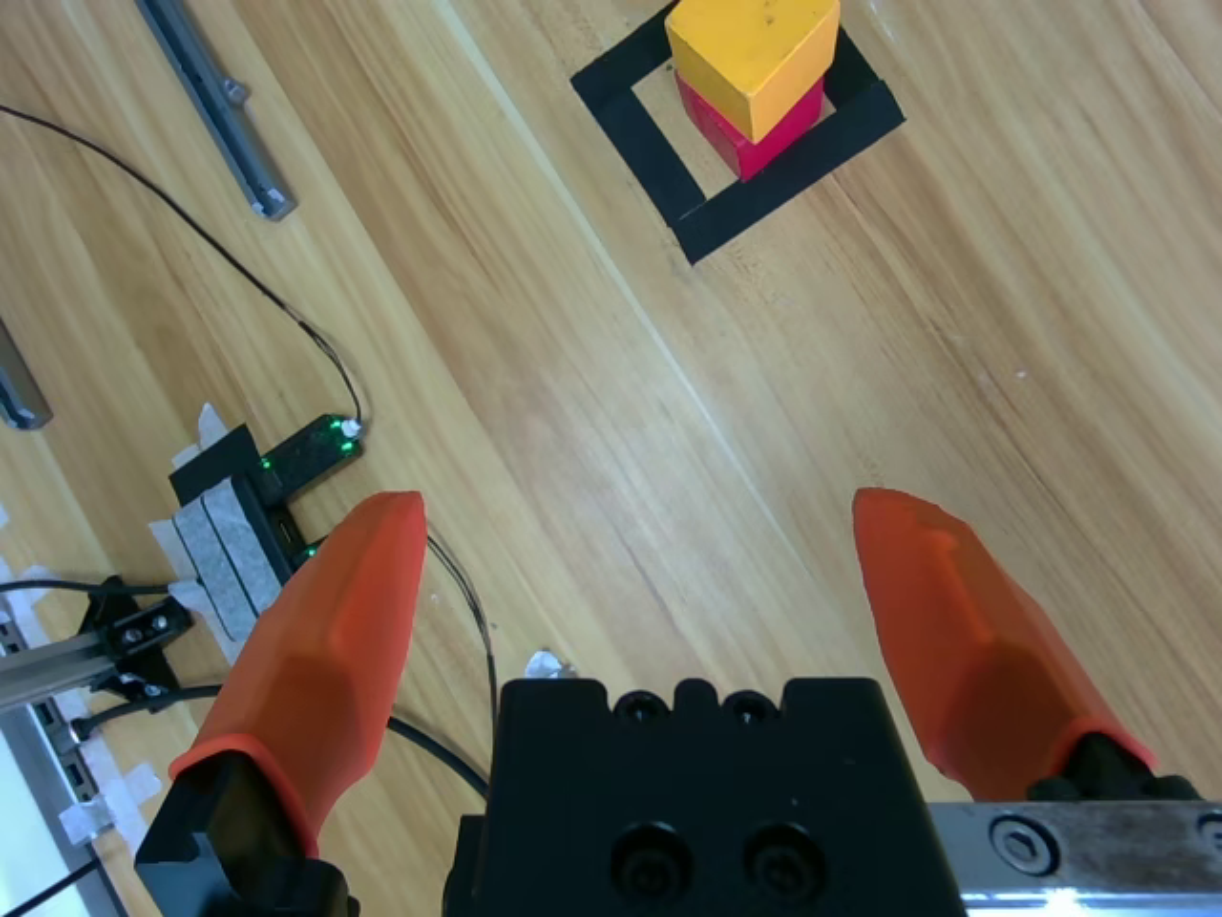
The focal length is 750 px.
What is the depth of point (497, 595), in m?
0.35
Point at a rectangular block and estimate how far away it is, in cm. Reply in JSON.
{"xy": [745, 157], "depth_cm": 29.2}
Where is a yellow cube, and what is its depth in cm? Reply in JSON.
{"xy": [753, 56], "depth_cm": 23.6}
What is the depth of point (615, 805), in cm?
7.0
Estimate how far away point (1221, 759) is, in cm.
28.3
